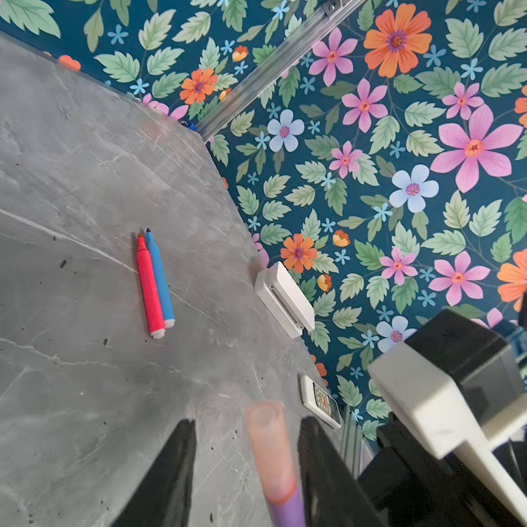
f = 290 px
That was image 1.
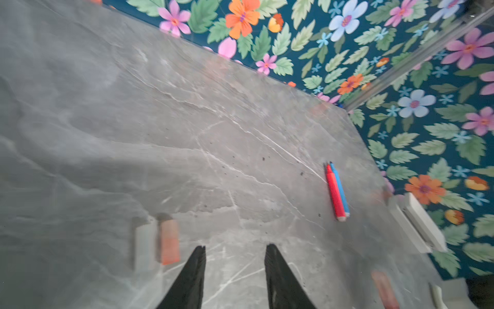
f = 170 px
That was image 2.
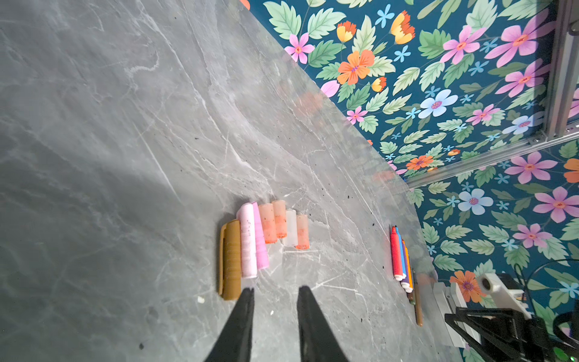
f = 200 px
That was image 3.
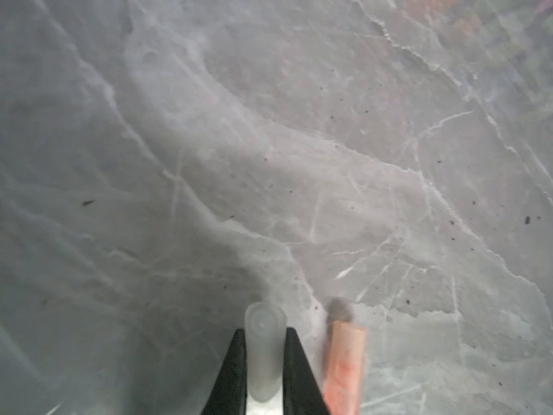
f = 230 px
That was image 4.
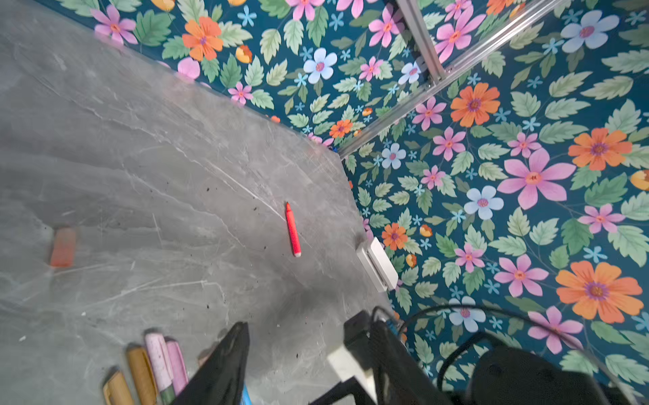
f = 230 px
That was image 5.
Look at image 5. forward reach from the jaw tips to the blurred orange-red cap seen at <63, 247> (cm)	13.5
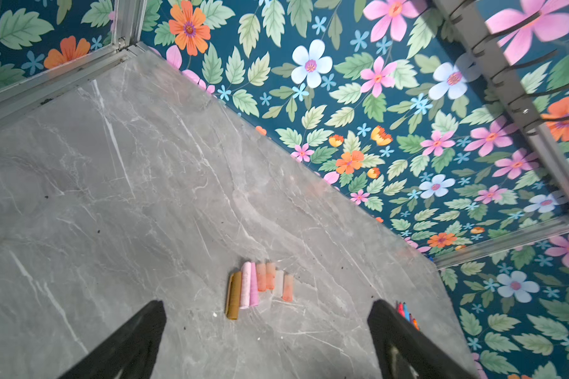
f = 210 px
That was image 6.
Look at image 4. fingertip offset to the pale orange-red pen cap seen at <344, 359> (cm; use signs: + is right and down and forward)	[+3.6, +1.7, +0.5]
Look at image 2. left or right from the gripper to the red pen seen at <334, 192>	right
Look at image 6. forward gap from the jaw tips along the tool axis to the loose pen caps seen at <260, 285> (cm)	16.4
